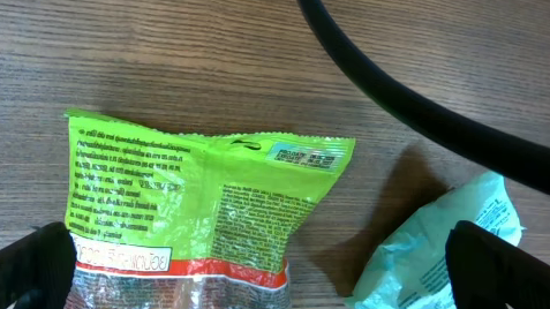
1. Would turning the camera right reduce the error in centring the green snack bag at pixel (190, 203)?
No.
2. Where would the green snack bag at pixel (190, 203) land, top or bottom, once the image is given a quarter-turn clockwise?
Top.
